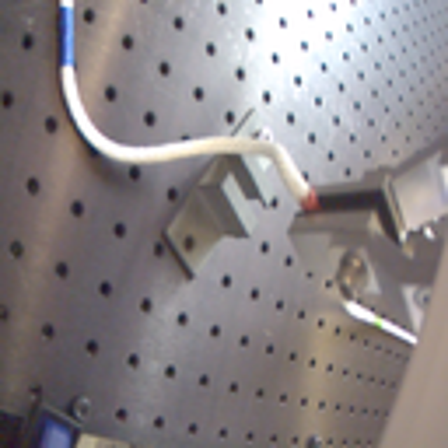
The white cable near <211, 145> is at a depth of 17.2 cm.
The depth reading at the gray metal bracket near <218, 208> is 20.8 cm.
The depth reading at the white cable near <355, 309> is 30.7 cm.
